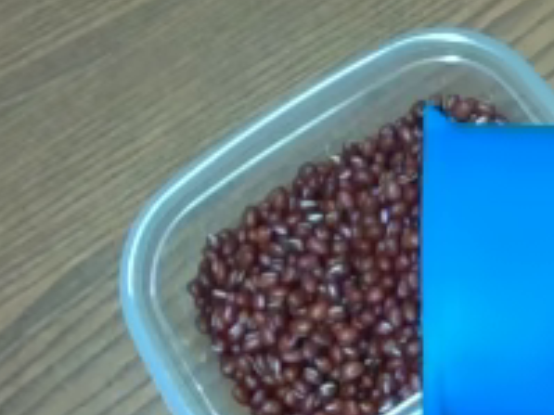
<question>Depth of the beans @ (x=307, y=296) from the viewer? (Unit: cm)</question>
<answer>32.0 centimetres.</answer>
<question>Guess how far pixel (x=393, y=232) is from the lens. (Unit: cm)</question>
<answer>31.8 centimetres.</answer>
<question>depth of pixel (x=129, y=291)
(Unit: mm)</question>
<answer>308 millimetres.</answer>
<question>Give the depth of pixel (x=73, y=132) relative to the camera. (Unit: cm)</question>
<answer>41.6 centimetres.</answer>
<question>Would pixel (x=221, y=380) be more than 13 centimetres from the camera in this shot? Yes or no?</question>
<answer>Yes.</answer>
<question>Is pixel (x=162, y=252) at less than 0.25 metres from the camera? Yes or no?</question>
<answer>No.</answer>
